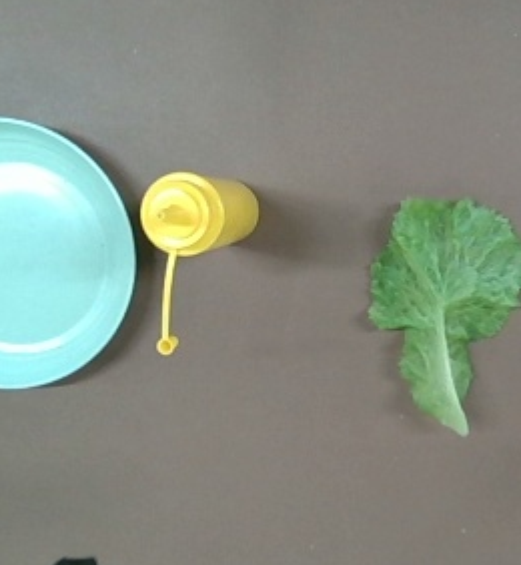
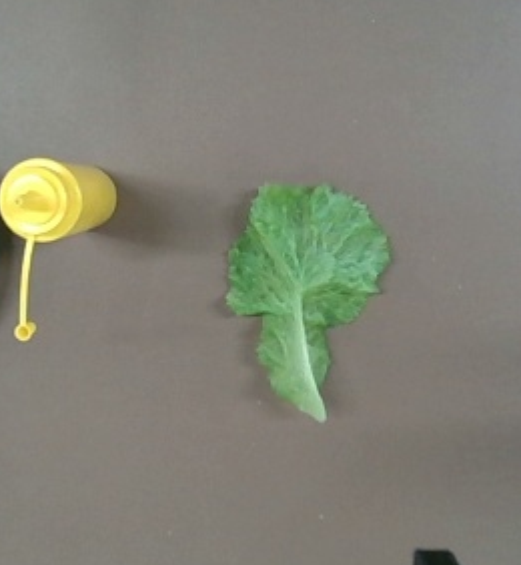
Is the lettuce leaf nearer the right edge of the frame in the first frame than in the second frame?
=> Yes.
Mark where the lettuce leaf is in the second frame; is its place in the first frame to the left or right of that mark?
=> Right.
